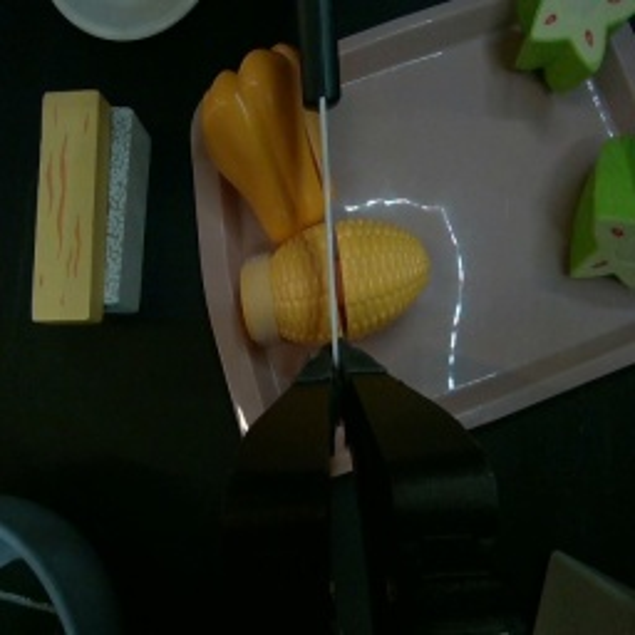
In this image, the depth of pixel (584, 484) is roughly 169mm.
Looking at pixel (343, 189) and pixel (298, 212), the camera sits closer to pixel (298, 212).
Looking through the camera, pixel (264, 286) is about 152mm away.
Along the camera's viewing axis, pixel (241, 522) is 70mm out.
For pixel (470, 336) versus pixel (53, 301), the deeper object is pixel (470, 336).
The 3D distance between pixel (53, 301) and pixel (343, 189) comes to 128mm.
